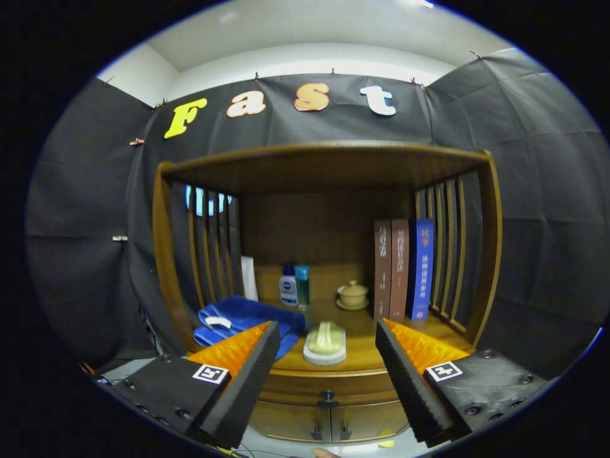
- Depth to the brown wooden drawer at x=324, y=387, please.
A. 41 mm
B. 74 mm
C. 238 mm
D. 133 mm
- C
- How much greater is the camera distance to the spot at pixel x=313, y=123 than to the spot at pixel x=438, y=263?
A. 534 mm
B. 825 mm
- A
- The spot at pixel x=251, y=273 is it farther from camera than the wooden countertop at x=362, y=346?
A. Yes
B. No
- A
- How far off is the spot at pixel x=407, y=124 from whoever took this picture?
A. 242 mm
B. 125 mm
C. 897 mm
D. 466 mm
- C
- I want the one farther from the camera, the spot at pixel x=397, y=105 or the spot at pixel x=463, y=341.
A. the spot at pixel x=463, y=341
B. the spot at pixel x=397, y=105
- B
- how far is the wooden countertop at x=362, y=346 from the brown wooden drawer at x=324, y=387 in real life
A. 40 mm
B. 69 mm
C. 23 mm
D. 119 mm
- D
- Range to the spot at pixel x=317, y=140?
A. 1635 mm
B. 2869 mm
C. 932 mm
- C
